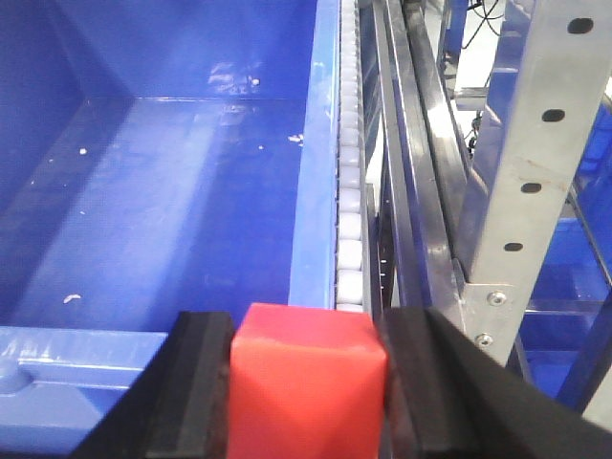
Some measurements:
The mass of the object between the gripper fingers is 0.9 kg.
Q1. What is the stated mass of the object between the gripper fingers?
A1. The stated mass is 0.9 kg.

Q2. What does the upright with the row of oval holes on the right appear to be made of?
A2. It appears to be made of metal.

Q3. Is the red block at column 308, row 383 farther from the camera than the point at column 183, row 201, or is it the other way around?
A3. point at column 183, row 201

Q4. How far does the camera sit from the spot at pixel column 360, row 343? Report lengths in millimeters.
A4. 99

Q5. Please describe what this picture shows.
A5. The picture shows a red object between two dark gripper fingers, in front of a blue surface, a strip of white rollers and metal rails.

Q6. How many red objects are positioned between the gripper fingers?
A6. One red object

